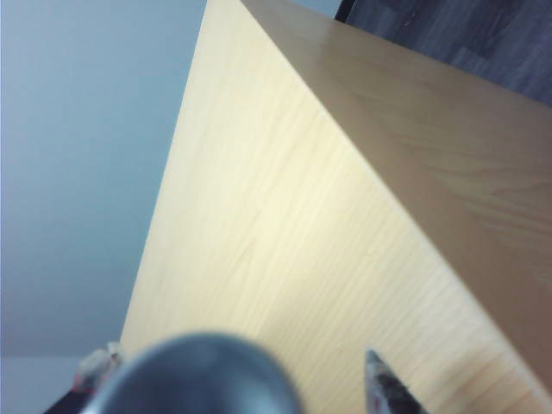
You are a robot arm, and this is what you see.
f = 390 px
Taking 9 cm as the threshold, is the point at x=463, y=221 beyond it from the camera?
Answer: Yep
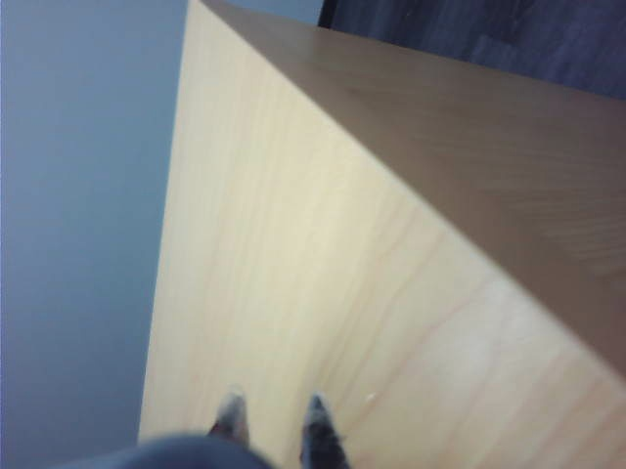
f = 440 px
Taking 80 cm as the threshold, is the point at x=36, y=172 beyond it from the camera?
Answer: Yep
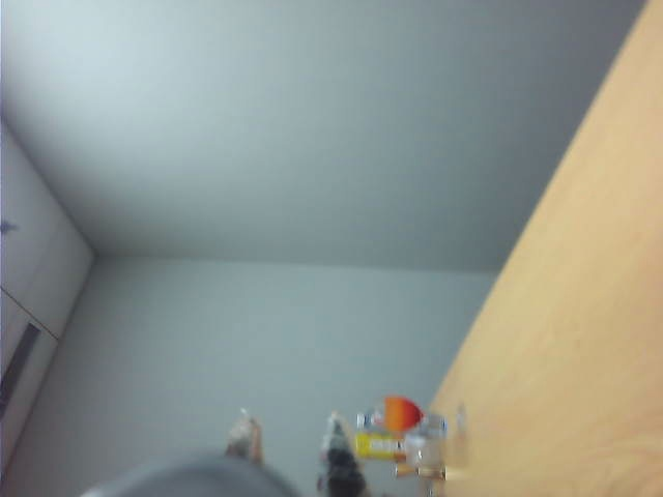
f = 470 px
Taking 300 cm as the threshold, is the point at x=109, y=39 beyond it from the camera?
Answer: Nope
